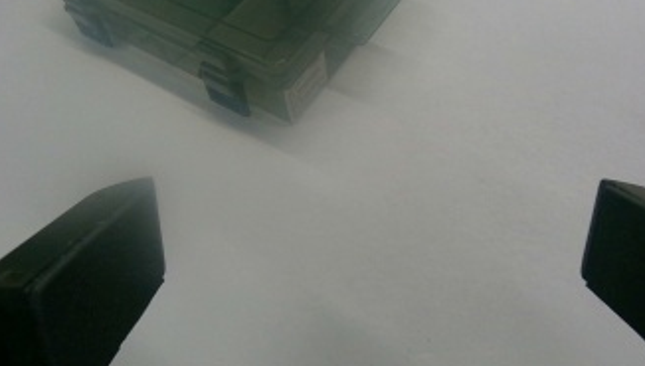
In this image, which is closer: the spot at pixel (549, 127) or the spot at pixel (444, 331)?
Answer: The spot at pixel (444, 331).
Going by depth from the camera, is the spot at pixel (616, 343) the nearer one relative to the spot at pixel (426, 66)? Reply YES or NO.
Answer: YES.
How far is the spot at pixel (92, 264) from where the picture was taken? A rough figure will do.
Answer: About 3 inches.
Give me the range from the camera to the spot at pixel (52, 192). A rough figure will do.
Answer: About 9 inches.
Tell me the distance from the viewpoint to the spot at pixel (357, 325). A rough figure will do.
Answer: About 7 inches.
